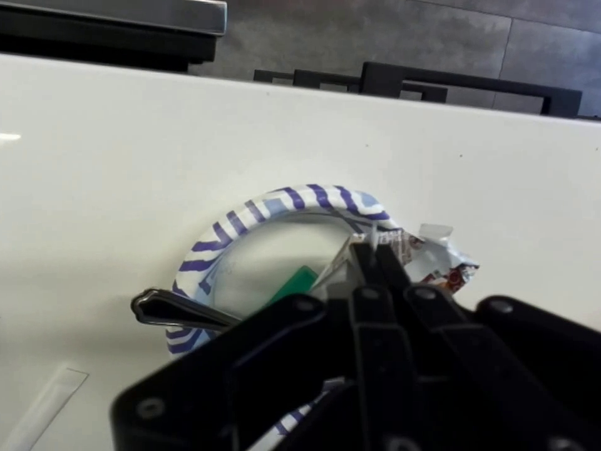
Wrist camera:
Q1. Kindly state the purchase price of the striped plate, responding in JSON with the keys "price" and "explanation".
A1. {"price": null, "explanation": "The purchase price of the plate cannot be determined from the photo."}

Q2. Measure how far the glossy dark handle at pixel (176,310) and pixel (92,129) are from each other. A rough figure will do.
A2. 101 millimetres

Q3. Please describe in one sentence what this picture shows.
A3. A black robotic gripper is positioned over a white surface, on which there is a paper plate with a blue-and-white striped rim holding a crumpled wrapper, a green item and a utensil with a dark, shiny handle.

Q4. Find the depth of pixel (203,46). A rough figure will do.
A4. 284 millimetres

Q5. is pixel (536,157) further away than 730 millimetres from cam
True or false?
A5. False

